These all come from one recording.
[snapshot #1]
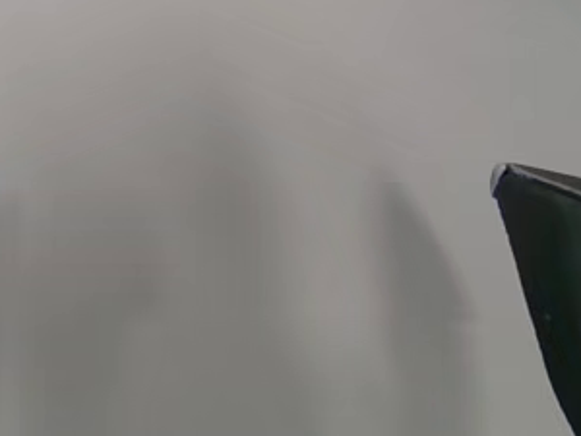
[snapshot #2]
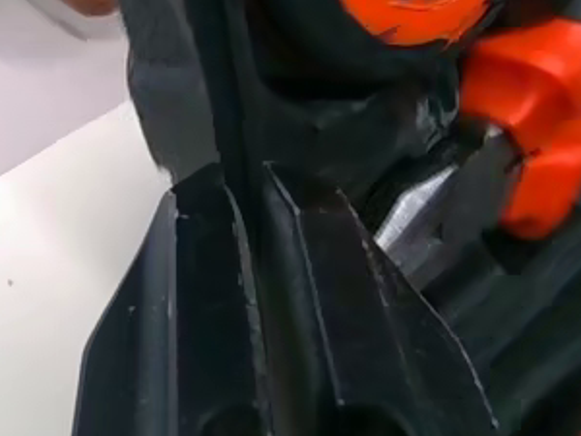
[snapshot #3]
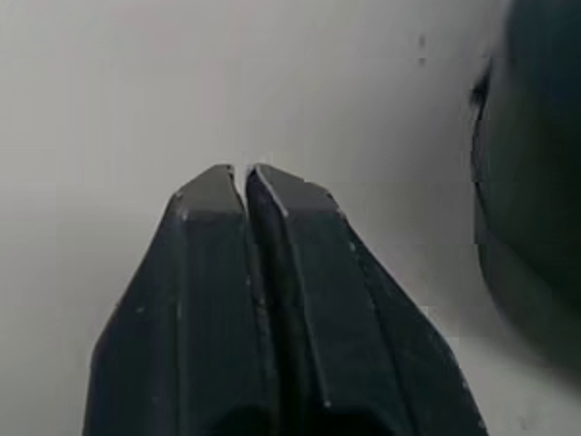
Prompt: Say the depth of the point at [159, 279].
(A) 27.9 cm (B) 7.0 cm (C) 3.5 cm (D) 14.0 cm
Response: (B) 7.0 cm

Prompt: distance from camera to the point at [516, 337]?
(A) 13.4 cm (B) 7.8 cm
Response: (A) 13.4 cm

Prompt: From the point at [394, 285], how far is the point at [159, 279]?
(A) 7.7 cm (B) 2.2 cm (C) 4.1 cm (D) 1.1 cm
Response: (B) 2.2 cm

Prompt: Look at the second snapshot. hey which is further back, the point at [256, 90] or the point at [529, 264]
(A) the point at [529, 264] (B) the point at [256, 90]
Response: (A) the point at [529, 264]

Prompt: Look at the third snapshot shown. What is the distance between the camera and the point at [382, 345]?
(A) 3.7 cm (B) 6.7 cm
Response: (B) 6.7 cm

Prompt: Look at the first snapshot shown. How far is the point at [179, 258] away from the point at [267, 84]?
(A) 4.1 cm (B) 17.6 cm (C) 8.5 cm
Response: (A) 4.1 cm

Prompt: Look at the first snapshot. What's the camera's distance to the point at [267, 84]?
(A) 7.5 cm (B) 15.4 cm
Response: (B) 15.4 cm

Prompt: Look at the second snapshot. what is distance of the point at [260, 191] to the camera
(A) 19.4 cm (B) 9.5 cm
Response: (B) 9.5 cm

